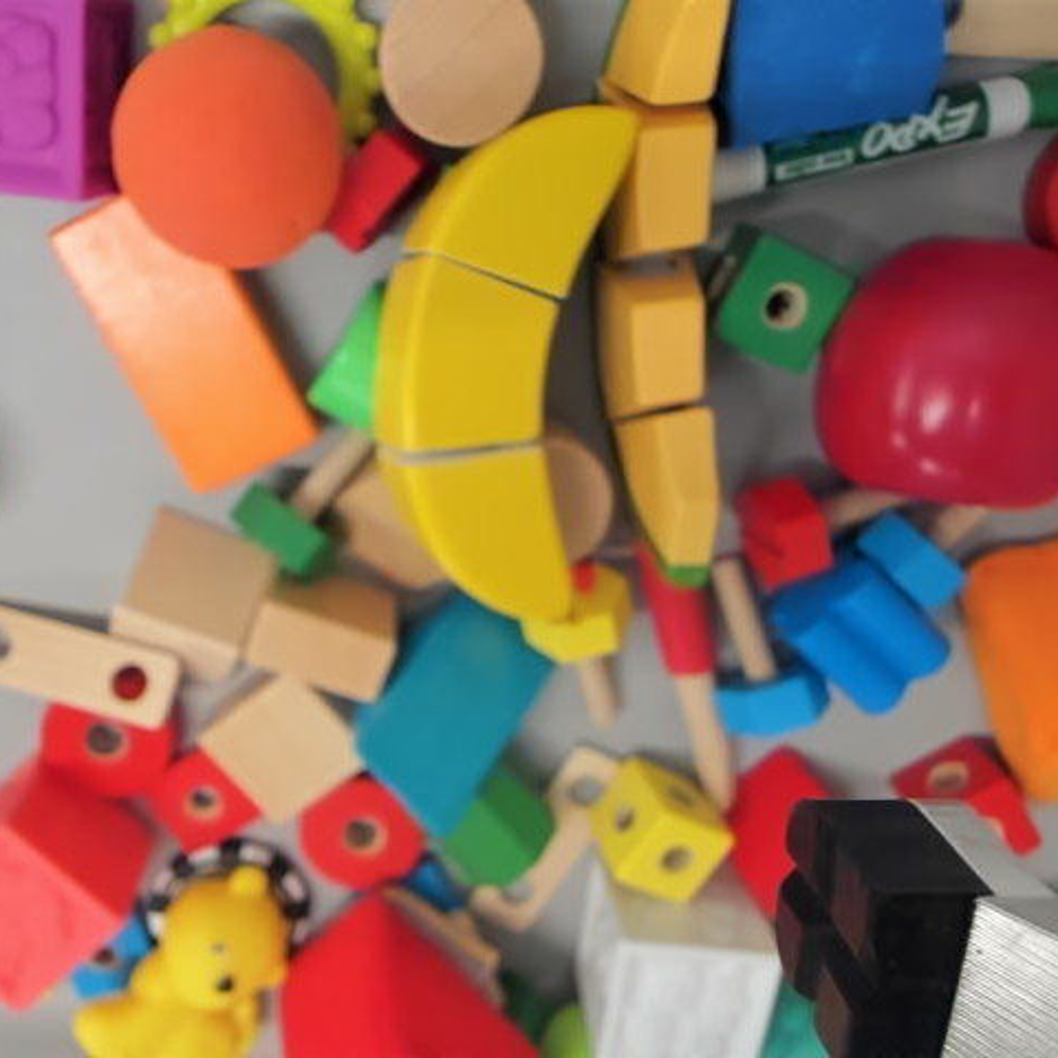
> Given the small yellow holed cube at pixel 662,832, is the glossy red apple at pixel 951,373 down or up from it in the picture?
up
> in this photo, which way does the glossy red apple at pixel 951,373 have to slide to end up at the small yellow holed cube at pixel 662,832: right or left?
left
> With an aperture of 1.1 in, is the gripper wide enough for the orange block at pixel 186,336?
no
> If the robot picked up the glossy red apple at pixel 951,373, would it need to carry it left or right to reach the orange block at pixel 186,336?
left
> As seen in the frame, should the orange block at pixel 186,336 be carried up or down to reach the small yellow holed cube at pixel 662,832?
down
